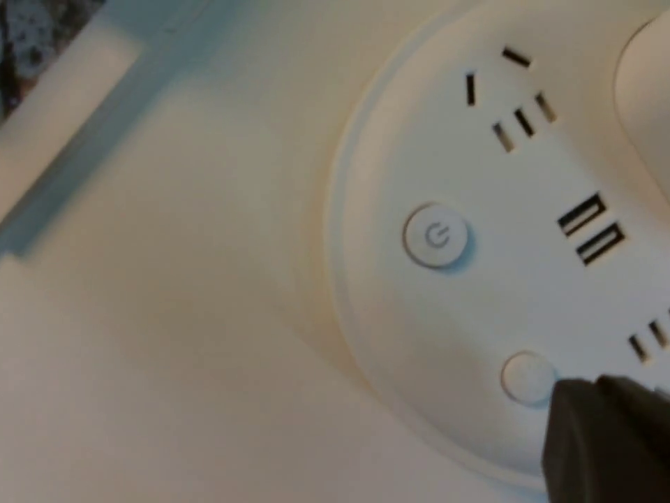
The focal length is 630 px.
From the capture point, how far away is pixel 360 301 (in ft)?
0.512

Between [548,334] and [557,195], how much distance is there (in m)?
0.034

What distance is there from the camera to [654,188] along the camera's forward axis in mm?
155

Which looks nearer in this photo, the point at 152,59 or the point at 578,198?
the point at 578,198

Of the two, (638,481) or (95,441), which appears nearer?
(638,481)

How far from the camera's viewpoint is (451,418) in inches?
6.14

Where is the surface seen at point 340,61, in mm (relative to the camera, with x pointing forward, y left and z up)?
(183, -2, 55)

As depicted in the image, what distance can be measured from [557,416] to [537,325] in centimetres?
4.3

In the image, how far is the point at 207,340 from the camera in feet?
0.595

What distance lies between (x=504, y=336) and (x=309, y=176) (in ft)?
0.232

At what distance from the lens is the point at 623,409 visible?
104mm

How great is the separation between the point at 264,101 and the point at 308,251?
0.045m

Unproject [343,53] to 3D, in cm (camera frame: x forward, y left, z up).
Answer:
(18.3, -0.3, 5.7)

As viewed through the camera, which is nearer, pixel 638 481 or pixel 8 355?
pixel 638 481

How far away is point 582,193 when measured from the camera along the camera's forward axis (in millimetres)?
155

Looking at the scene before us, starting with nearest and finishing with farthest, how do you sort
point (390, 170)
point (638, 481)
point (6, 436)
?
point (638, 481) < point (390, 170) < point (6, 436)

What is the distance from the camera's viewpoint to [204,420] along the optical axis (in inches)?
7.14

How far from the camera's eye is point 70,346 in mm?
180

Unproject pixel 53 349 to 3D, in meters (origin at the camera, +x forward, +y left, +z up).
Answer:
(0.180, 0.079, -0.028)

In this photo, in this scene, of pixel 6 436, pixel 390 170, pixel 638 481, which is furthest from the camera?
pixel 6 436

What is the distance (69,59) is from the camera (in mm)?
179

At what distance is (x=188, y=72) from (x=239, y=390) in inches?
3.61

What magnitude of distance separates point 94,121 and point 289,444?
10.7cm
